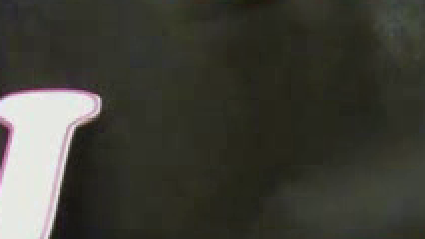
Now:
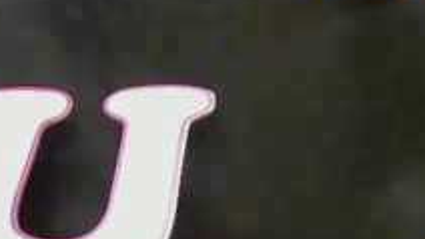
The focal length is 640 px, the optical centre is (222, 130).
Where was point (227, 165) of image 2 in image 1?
[111, 170]
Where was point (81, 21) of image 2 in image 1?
out of view
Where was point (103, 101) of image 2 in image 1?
out of view
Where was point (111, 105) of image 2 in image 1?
out of view
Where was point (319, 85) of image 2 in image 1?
[202, 89]
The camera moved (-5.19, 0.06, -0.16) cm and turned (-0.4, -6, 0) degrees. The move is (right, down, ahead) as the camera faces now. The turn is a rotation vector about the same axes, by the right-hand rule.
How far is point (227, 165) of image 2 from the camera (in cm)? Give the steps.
Match in image 1: (111, 170)
Lens distortion: too large to triangulate
Depth by eye ≈ 66.6 cm
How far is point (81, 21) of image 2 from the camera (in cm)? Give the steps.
Match in image 1: out of view, so can't triangulate
Depth by eye ≈ 67.2 cm
